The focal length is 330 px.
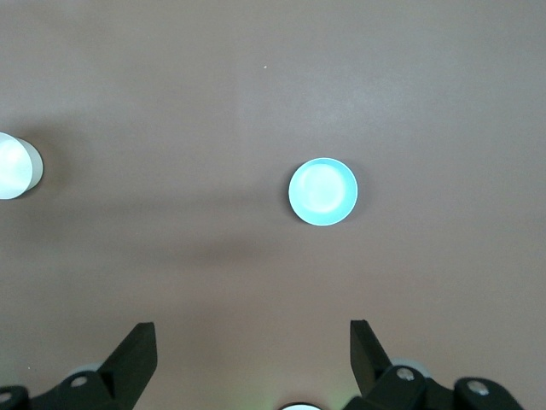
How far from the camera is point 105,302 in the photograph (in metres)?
0.68

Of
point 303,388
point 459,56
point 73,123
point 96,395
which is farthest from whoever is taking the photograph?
point 303,388

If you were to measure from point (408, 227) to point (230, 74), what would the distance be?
433 mm

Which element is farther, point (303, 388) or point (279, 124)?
point (303, 388)

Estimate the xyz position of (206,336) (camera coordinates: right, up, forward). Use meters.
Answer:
(-0.144, -0.270, 0.684)

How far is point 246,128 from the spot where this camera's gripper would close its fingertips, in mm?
484

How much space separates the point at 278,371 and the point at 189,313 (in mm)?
223

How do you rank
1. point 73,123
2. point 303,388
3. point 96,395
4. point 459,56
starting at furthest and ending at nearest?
point 303,388, point 73,123, point 459,56, point 96,395

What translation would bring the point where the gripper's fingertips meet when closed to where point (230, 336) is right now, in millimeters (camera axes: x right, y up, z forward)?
(-81, -209, 518)

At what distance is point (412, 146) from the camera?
0.60 meters

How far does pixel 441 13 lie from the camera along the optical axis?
0.56 metres

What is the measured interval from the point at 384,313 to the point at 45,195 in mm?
709

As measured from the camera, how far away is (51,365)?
0.71m

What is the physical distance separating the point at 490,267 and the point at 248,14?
650 mm

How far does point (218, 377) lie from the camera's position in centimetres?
70.2

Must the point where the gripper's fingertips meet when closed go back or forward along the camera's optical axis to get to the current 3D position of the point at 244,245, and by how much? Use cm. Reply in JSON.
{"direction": "forward", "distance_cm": 48.1}

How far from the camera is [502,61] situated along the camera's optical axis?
56.6cm

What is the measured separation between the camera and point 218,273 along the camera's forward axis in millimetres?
657

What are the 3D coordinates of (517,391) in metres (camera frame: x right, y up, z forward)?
(0.506, -0.387, 0.685)

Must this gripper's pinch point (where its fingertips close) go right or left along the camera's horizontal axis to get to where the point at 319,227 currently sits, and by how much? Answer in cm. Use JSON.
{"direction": "right", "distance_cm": 9.6}

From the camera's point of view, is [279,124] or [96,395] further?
[279,124]

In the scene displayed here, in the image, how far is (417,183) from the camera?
611 millimetres

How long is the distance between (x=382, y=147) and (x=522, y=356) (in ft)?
1.71

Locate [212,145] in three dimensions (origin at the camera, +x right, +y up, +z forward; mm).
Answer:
(-117, 112, 610)

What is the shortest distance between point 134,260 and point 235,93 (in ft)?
1.25

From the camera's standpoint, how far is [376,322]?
2.184 ft
